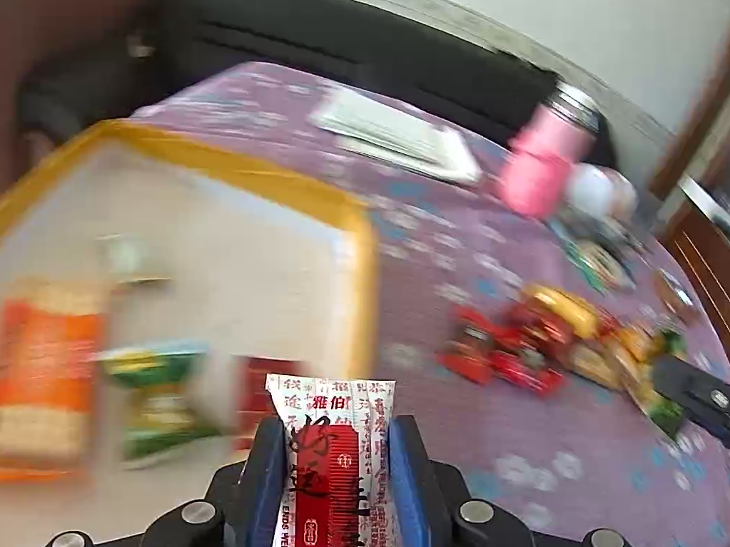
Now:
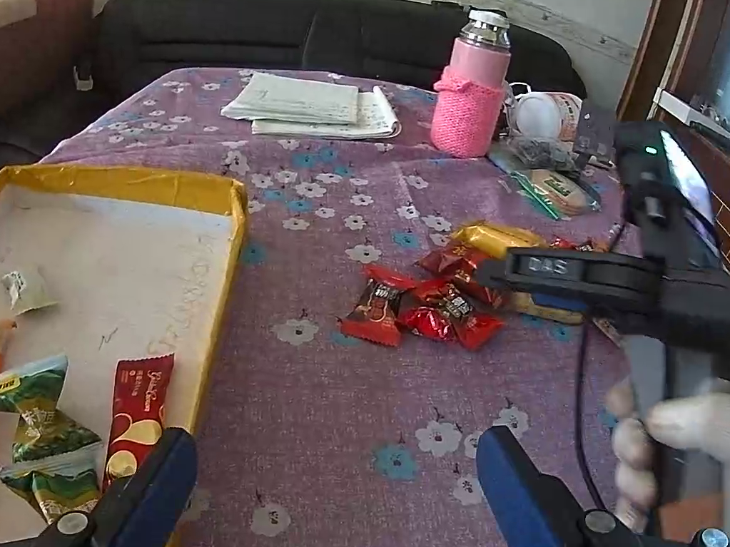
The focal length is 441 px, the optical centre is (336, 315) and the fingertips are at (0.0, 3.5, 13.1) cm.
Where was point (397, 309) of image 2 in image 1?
[482, 350]
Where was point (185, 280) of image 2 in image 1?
[301, 285]
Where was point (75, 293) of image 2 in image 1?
[185, 273]
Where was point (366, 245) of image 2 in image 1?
[453, 285]
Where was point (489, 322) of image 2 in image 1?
[554, 377]
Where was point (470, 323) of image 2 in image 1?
[542, 375]
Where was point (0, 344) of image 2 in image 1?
[109, 311]
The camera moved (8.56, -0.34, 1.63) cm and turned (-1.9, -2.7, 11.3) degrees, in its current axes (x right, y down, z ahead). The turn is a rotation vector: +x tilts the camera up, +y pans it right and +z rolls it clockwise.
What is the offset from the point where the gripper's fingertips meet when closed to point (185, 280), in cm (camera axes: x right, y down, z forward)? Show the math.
Same point in image 1: (301, 285)
Lens distortion: small
With the camera's turn undone = (301, 285) rotated by (1.9, 2.7, -11.3) degrees = (315, 276)
Shift in x = 315 - 185 = 130 px
Pixels from centre = 315 - 336 = -21 px
Depth = (focal length * move right - pixels from centre * move ahead) / shift = (441 * 8.56 - (-21) * 1.63) / 130 = (3774.96 - (-34.23)) / 130 = 3809.19 / 130 = 29.3 cm
Right of the camera ~ -10.4 cm
Down from the camera ~ -2.4 cm
Offset = (right, down, depth) - fingertips = (-10.4, -2.4, 29.3) - (0.0, 3.5, 13.1) = (-10.4, -5.9, 16.2) cm
Between the fingers? no
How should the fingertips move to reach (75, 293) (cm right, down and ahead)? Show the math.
Same point in image 1: (185, 273)
Lens distortion: too large to triangulate
Depth by eye ~ 25.6 cm
Right of the camera ~ -17.4 cm
Down from the camera ~ -1.5 cm
Offset = (right, down, depth) - fingertips = (-17.4, -1.5, 25.6) - (0.0, 3.5, 13.1) = (-17.4, -5.0, 12.5) cm
Between the fingers? no
